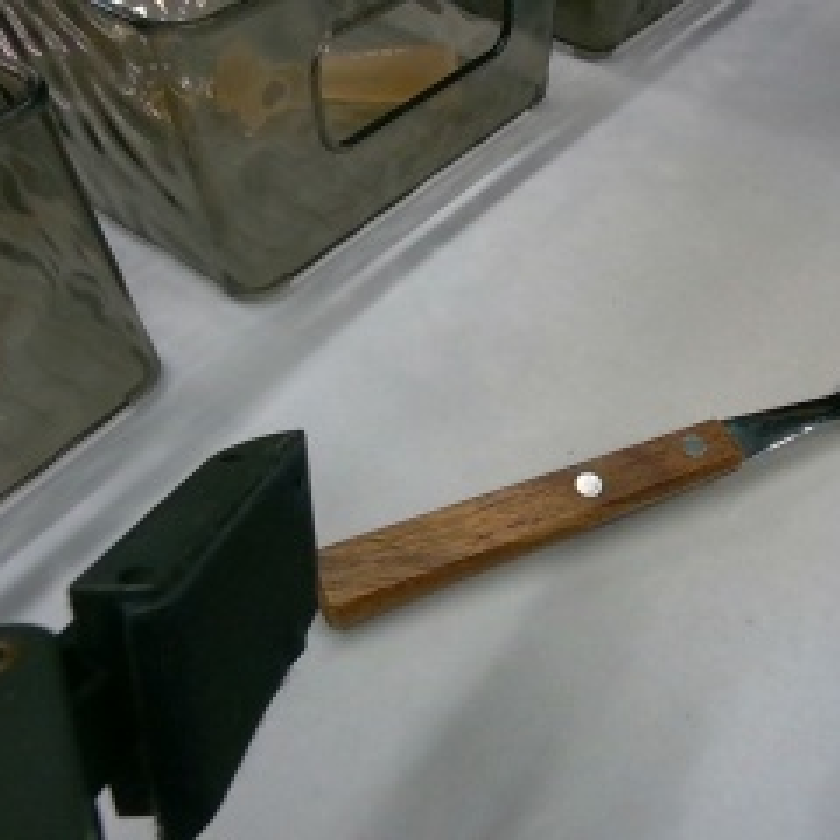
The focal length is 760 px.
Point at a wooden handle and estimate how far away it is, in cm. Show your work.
Pixel: (425, 551)
Edge pixels: (515, 488), (537, 547)
Size in the image = sqrt((537 - 515)^2 + (547 - 488)^2) = 63 px
True size: about 1.4 cm
Distance from the camera = focal length * true size / size in the image = 760 * 1.4 / 63 = 16.9 cm
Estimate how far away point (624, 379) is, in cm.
20.3
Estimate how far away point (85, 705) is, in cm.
6.2
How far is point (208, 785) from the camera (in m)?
0.069
